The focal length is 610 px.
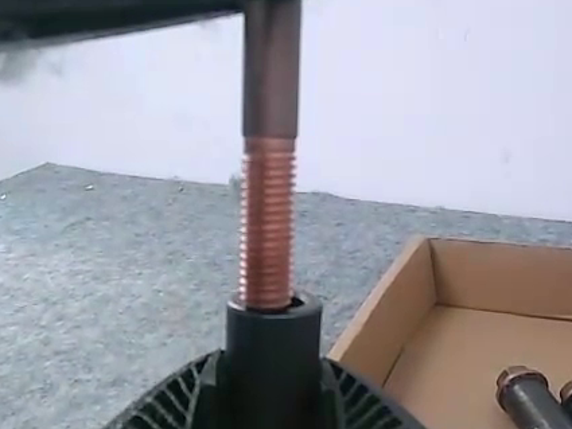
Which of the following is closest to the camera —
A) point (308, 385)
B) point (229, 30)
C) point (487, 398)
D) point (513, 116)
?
point (308, 385)

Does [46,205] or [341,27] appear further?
[46,205]

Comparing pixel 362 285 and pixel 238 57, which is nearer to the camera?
pixel 362 285

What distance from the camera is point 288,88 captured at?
10.6 cm

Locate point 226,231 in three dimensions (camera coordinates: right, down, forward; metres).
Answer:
(-0.045, 0.014, 0.467)

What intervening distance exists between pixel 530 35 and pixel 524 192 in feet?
0.348

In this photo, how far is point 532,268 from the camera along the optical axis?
295 mm

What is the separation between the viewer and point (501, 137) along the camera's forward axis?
422mm

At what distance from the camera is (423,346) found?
29.0 centimetres

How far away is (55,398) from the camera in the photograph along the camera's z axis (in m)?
0.290

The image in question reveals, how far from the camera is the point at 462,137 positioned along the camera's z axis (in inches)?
17.21

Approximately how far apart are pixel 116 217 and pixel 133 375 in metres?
0.250

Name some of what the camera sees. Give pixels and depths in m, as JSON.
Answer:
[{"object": "sleeve", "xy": [271, 397], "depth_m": 0.112}]

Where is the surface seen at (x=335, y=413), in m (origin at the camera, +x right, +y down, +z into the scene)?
(0.009, 0.035, 0.105)

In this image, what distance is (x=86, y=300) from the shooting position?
0.385m

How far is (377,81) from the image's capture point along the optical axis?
0.458m

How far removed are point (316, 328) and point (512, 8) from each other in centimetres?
34.6

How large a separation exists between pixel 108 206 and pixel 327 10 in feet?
0.846
